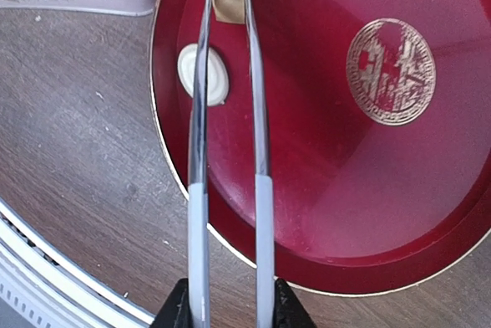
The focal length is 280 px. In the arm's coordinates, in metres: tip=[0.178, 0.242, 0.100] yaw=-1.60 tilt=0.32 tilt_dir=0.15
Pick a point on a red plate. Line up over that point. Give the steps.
Red plate: at (382, 201)
Spot straight below the gripper: (239, 211)
Gap right in the picture ≈ 0.100 m
Gap up in the picture ≈ 0.002 m
Picture right, in the arm's axes = (cos(yaw), sin(yaw)) = (cos(-1.60), sin(-1.60)) = (-0.029, -1.000)
Picture up, in the arm's axes = (-sin(yaw), cos(yaw)) = (1.000, -0.029)
Move = gap right × picture right + gap up × picture up = 0.100 × (-0.029, -1.000) + 0.002 × (1.000, -0.029) = (-0.001, -0.100) m
Goal = tip + move = (0.178, 0.242) + (-0.001, -0.100) = (0.177, 0.142) m
Length of the move = √((-0.001)² + (-0.100)²) = 0.100 m
Already lined up (within 0.02 m)? 0.100 ≥ 0.02, so no
